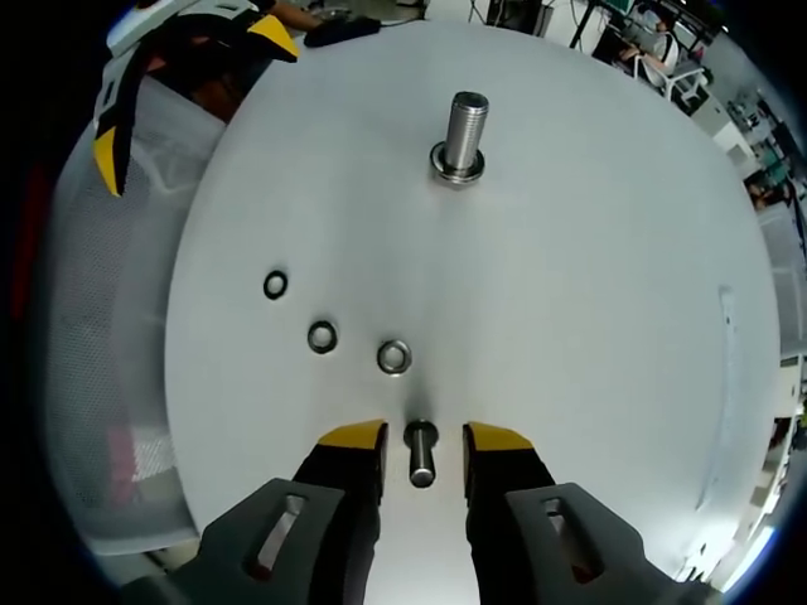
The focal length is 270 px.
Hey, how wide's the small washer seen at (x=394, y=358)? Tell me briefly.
Best guess: 1.8cm.
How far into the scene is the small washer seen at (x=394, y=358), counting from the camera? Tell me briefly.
Somewhere near 14.3cm.
